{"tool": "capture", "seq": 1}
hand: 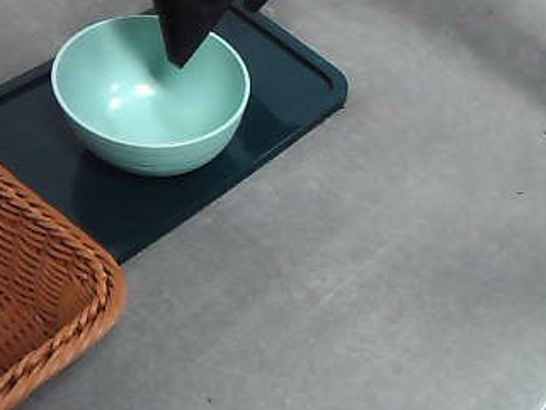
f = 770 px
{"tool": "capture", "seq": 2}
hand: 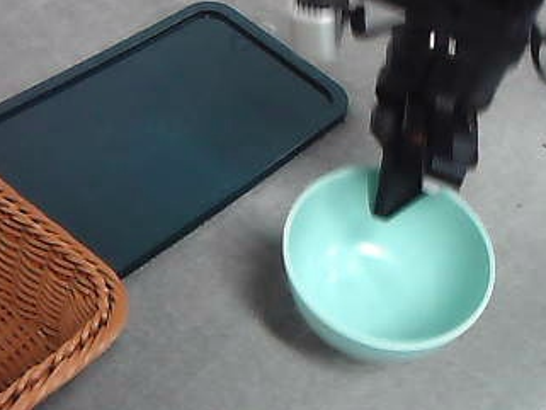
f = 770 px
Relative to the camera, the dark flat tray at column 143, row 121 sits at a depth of 57.7 cm.
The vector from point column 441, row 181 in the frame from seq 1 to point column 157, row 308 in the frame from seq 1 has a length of 22.6 cm.
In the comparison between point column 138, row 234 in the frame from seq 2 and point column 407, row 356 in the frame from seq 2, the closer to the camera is point column 407, row 356 in the frame from seq 2.
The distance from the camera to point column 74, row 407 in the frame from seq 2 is 43.2 cm.
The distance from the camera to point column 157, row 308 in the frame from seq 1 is 47.1 cm.
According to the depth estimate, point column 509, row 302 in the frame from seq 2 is 50.3 cm from the camera.
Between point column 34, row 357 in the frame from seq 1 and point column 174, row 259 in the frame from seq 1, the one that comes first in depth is point column 34, row 357 in the frame from seq 1.
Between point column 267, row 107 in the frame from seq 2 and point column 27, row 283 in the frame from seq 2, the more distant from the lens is point column 267, row 107 in the frame from seq 2.
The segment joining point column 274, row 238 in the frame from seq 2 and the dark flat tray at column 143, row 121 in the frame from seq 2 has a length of 13.5 cm.
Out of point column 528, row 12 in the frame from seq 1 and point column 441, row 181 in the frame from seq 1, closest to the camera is point column 441, row 181 in the frame from seq 1.
